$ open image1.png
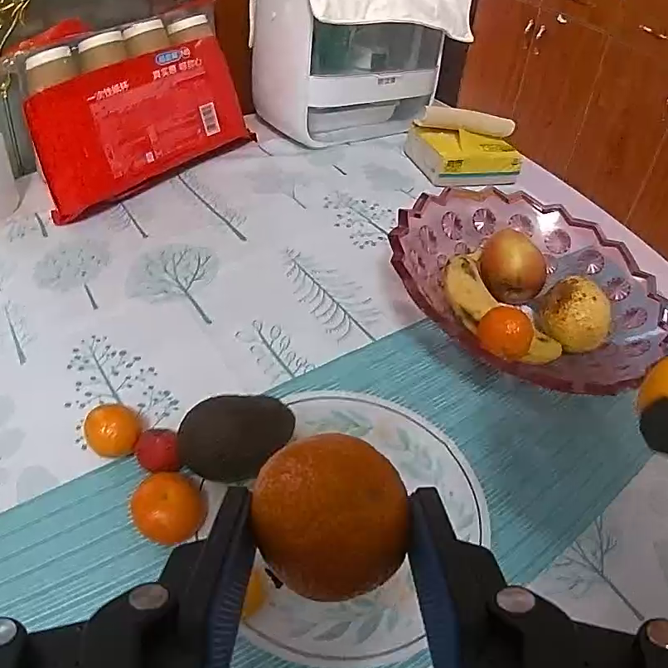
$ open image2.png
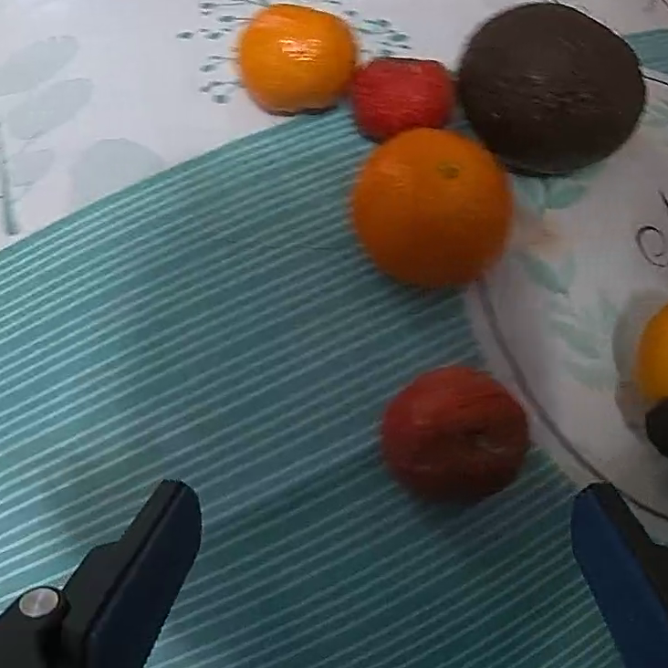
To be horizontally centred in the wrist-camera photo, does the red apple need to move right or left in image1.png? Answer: right
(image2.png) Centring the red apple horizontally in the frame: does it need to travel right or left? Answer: left
